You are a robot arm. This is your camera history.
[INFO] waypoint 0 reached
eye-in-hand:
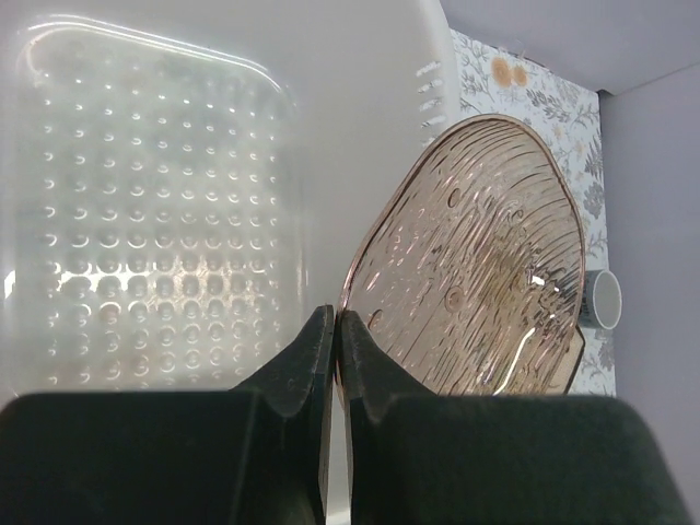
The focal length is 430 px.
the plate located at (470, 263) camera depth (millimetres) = 183
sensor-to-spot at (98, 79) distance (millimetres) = 293
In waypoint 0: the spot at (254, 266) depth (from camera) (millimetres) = 346
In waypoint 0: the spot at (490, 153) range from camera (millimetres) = 169
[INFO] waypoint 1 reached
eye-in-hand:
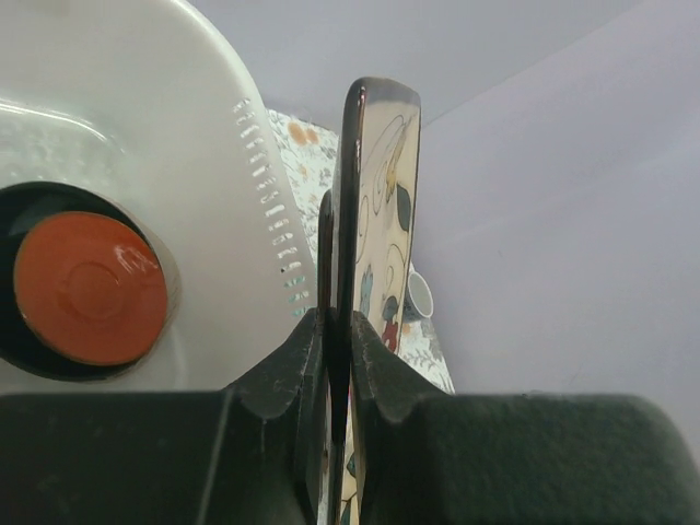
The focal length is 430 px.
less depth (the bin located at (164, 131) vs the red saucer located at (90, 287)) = red saucer
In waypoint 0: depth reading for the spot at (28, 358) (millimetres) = 263
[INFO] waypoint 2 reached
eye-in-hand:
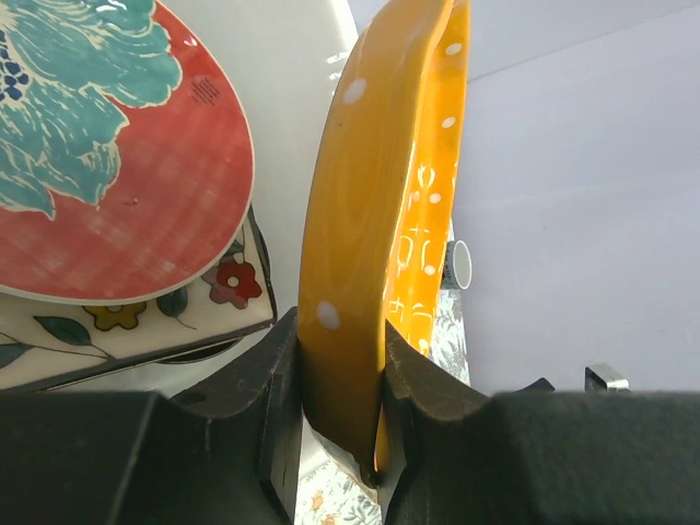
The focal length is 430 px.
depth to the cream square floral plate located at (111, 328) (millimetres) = 240
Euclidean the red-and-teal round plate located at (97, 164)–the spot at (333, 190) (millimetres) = 222
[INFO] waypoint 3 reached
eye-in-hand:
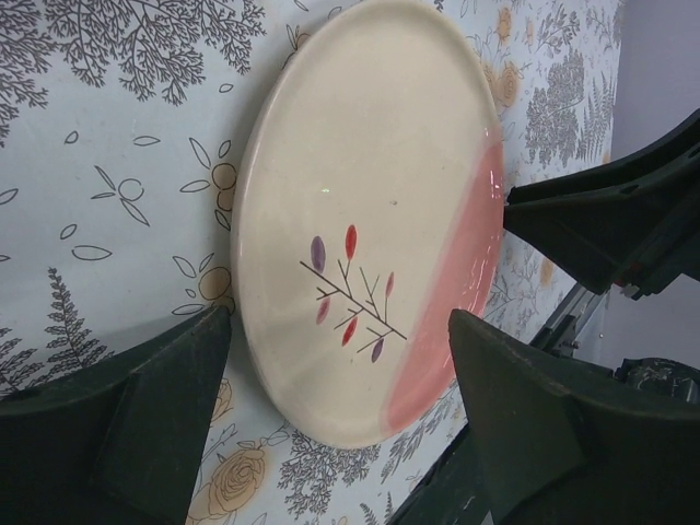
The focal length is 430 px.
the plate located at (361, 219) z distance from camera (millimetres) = 198
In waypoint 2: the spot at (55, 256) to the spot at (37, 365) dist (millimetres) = 56
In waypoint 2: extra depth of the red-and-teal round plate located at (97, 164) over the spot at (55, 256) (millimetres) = 35
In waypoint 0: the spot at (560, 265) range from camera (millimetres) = 207
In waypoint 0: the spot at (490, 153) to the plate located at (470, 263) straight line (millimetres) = 46
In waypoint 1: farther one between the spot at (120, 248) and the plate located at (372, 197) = spot at (120, 248)
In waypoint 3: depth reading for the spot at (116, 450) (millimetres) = 76
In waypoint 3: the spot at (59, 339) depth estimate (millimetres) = 115
